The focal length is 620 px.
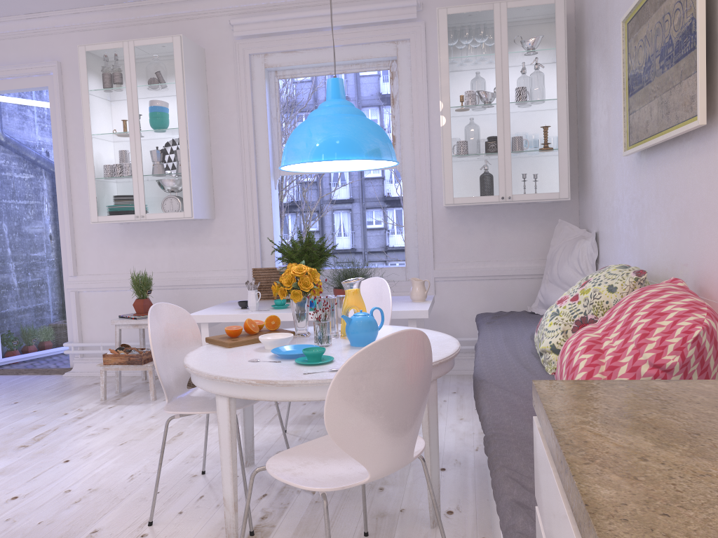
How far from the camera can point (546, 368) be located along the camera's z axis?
2.57 meters

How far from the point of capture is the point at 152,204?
14.9ft

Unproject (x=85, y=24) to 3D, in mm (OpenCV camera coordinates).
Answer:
(-2166, -1938, 4930)

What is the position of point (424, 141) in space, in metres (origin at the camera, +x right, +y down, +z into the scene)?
(0.48, -0.94, 4.57)

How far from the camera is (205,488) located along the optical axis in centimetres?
275

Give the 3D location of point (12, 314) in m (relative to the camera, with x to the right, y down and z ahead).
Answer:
(-3.17, 0.41, 5.69)

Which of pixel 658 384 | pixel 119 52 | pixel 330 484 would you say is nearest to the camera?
pixel 658 384

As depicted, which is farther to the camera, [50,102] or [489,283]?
[50,102]

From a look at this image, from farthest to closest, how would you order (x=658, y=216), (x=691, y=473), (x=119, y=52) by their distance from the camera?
(x=119, y=52) > (x=658, y=216) > (x=691, y=473)

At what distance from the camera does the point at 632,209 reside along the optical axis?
3020 mm

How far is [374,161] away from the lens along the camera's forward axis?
3129mm

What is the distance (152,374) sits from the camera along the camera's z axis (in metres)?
4.25

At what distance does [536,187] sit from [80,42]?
12.2ft

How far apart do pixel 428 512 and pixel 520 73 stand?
286 cm

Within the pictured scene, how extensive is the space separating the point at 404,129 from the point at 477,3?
102 centimetres

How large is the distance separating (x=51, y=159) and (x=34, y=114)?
432 mm

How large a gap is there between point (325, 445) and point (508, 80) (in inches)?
116

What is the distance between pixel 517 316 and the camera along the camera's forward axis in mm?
4122

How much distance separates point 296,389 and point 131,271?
3409mm

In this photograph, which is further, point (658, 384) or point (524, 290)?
point (524, 290)

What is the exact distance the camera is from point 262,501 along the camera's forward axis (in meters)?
2.60

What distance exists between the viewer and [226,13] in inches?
187

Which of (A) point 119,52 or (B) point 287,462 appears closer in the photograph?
(B) point 287,462
